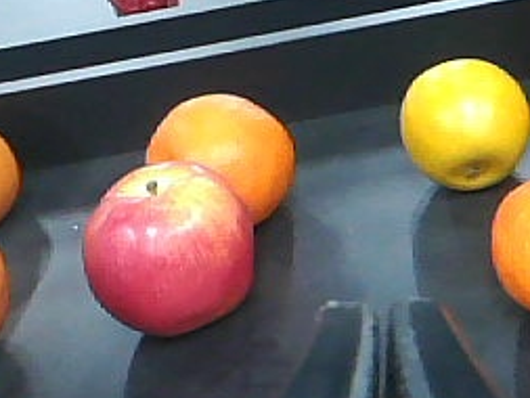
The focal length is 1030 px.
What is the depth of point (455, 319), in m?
0.562
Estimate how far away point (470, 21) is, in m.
0.800
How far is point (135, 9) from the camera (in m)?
1.052
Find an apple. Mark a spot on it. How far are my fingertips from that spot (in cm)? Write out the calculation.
Where the fingertips would meet: pixel (394, 381), depth ≈ 12.0 cm
Apple: pixel (166, 246), depth ≈ 55.5 cm
Forward = object depth − fingertip depth = 55.5 − 12.0 = 43.5 cm
Right of the fingertips ≈ -12.2 cm
Down from the fingertips ≈ 3.6 cm
Straight-line distance = √(forward² + right² + down²) = √(43.5² + (-12.2)² + 3.6²) = 45.3 cm
